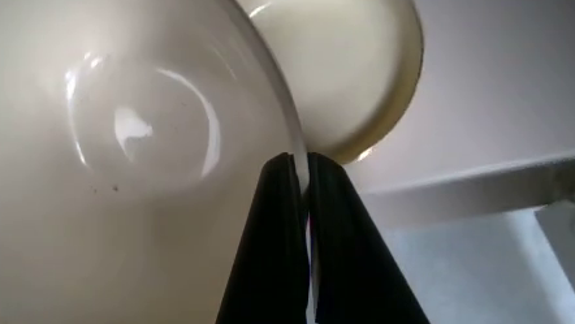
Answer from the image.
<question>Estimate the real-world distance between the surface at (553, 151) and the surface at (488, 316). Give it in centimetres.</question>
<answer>around 41.4 centimetres</answer>
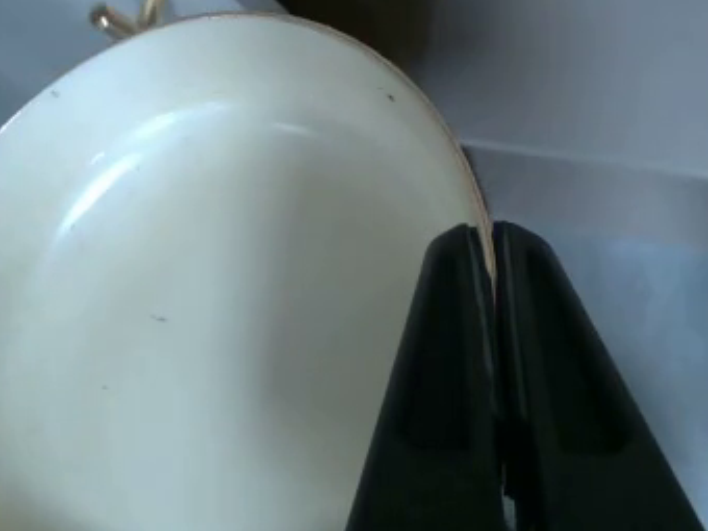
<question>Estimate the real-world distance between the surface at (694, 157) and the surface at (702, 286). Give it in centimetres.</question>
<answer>around 39.9 centimetres</answer>
